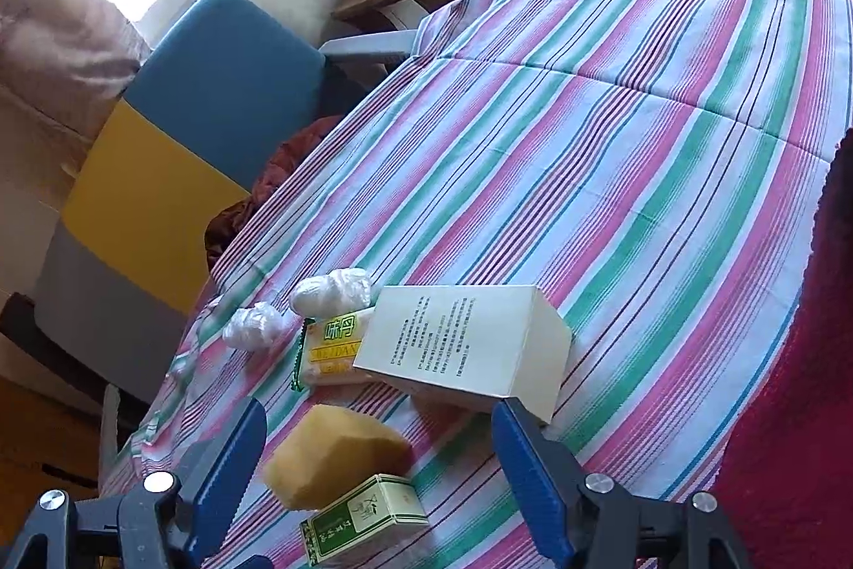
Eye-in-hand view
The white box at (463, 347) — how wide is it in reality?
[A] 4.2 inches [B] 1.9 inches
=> [B] 1.9 inches
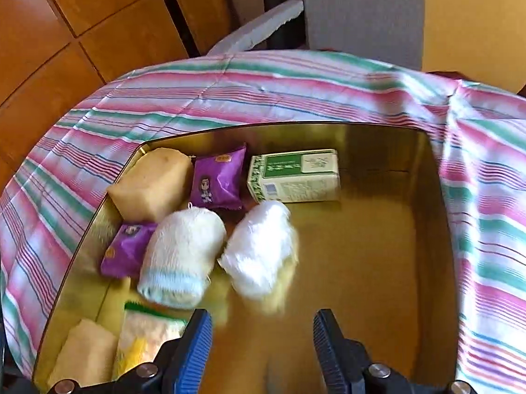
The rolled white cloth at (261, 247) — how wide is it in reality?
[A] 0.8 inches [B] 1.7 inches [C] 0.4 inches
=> [B] 1.7 inches
